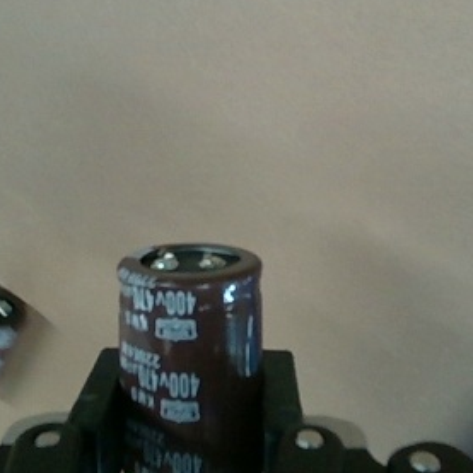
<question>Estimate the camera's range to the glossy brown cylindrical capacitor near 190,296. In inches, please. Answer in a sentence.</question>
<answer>The glossy brown cylindrical capacitor near 190,296 is at a depth of 5.2 in.</answer>
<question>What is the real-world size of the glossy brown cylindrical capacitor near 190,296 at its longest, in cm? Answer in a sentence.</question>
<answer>The true length of the glossy brown cylindrical capacitor near 190,296, not its pixel size, is 4.1 cm.</answer>
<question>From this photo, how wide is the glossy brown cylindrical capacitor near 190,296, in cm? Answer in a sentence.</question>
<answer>The glossy brown cylindrical capacitor near 190,296 is approximately 2.9 cm in width.</answer>
